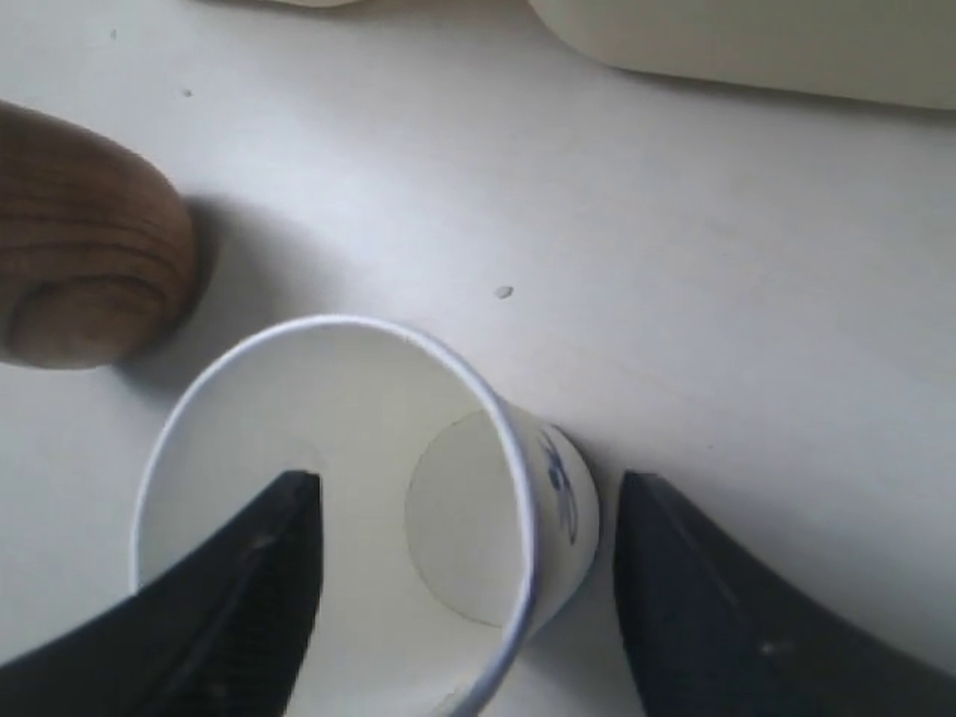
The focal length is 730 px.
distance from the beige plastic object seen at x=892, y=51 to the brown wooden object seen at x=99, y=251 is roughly 0.196 meters
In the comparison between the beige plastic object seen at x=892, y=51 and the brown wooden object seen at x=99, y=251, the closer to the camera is the beige plastic object.
